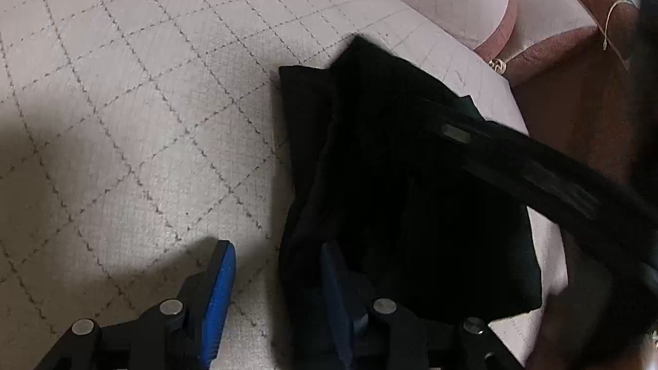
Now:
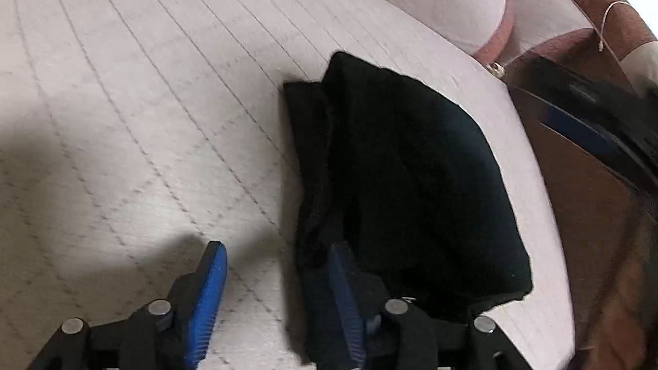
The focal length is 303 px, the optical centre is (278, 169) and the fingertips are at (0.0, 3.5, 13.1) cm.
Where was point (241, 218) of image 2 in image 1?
[224, 221]
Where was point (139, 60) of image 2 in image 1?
[117, 45]
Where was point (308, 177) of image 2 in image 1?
[301, 175]
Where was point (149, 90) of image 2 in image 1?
[125, 78]
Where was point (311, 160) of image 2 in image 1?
[305, 155]
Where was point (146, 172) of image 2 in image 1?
[117, 168]
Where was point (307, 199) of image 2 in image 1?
[298, 199]
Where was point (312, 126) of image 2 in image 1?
[310, 116]
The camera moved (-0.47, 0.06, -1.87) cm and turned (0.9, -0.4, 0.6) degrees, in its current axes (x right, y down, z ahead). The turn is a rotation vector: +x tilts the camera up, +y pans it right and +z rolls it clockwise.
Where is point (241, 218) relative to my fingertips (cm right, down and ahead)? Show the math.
In image 1: (224, 221)
Lens distortion: too large to triangulate
Depth ~ 15.0 cm
Right of the camera = (x - centre x) * depth / focal length = (241 - 278) * 15.0 / 303 = -1.8 cm
Down from the camera = (y - centre y) * depth / focal length = (218 - 169) * 15.0 / 303 = 2.4 cm
From the fingertips = (right, down, depth) - fingertips = (-1.8, 2.4, 15.0) - (0.0, 3.5, 13.1) = (-1.8, -1.1, 1.9) cm
Between the fingers? no
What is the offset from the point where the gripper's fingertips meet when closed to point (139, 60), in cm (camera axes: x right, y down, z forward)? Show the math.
In image 1: (117, 45)
Lens distortion: too large to triangulate
Depth ~ 15.9 cm
Right of the camera ~ -8.3 cm
Down from the camera ~ -6.5 cm
From the fingertips = (right, down, depth) - fingertips = (-8.3, -6.5, 15.9) - (0.0, 3.5, 13.1) = (-8.3, -10.0, 2.8) cm
Between the fingers? no
